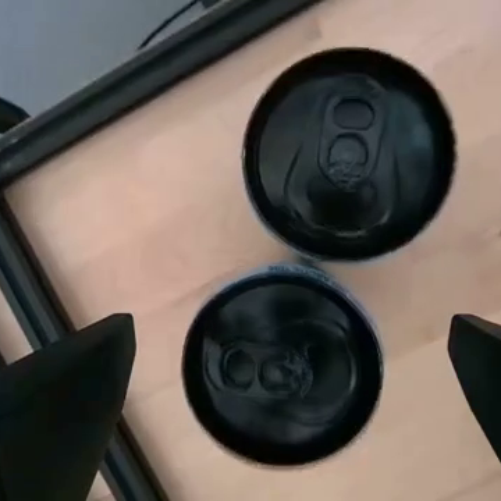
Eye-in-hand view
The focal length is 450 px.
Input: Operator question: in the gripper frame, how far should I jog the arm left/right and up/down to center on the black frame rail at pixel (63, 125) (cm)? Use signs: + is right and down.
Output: [-12.7, -3.7]
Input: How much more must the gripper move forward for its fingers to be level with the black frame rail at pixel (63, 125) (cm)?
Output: 17.7
